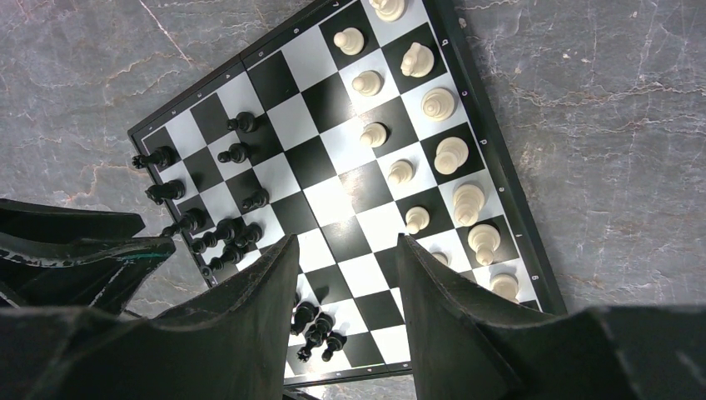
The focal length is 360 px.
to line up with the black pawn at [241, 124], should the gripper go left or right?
left

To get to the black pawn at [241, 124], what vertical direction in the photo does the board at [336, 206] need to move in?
up

